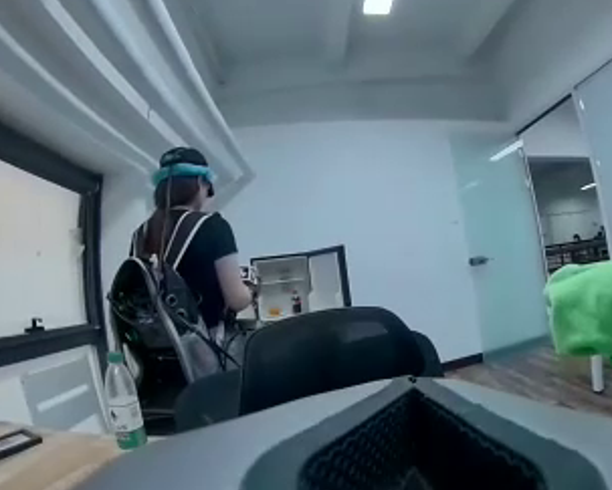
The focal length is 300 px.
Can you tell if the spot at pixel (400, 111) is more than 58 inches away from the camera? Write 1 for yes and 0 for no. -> 1
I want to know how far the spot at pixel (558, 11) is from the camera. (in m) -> Estimated at 1.588 metres.
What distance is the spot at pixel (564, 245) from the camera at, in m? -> It's roughly 2.414 metres from the lens.
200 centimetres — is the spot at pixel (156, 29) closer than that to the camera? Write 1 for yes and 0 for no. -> 1
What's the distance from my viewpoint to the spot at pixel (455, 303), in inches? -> Somewhere near 96.6 inches.
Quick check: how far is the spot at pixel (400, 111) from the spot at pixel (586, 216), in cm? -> Straight line: 234.1 centimetres.
